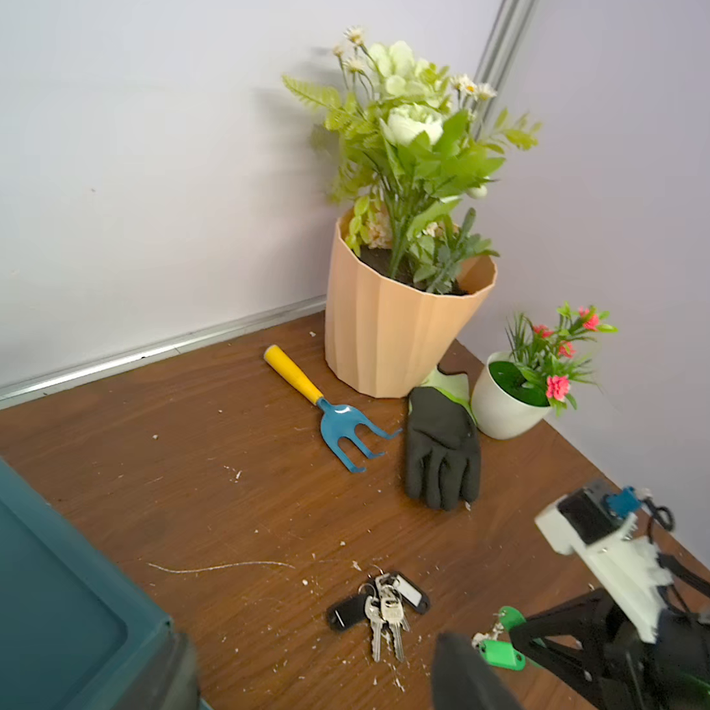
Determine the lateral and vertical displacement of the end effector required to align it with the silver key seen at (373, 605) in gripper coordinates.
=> right 6.0 centimetres, then down 27.9 centimetres
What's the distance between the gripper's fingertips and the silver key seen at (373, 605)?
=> 36.6 centimetres
